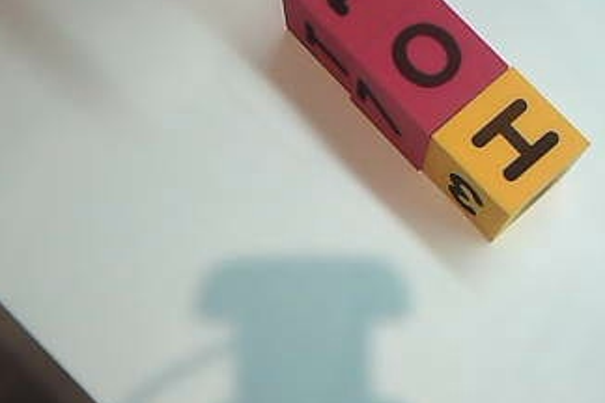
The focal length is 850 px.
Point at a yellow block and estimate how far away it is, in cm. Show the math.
Location: (506, 144)
Opposite edges: (454, 198), (549, 103)
Apparent span = √((549 - 454)² + (198 - 103)²) = 134 px
Actual span ≈ 6.0 cm
Distance from the camera = focal length · actual span / apparent span = 850 · 6.0 / 134 = 38.1 cm
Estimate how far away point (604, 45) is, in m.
0.44
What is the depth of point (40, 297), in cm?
39.2
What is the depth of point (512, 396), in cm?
38.9
